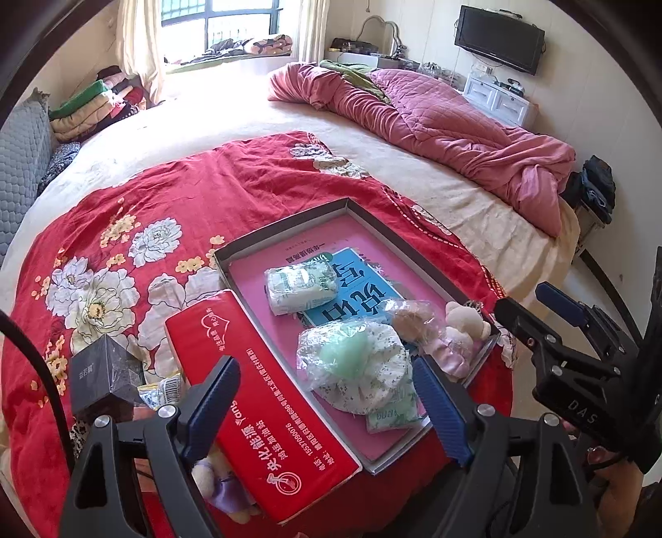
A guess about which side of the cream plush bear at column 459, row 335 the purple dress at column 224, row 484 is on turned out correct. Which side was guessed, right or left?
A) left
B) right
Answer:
A
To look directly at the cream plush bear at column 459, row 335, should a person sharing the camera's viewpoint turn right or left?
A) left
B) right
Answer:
B
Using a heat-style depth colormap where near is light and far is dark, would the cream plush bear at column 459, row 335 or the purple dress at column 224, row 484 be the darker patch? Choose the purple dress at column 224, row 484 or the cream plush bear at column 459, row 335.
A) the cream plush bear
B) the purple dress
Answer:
A
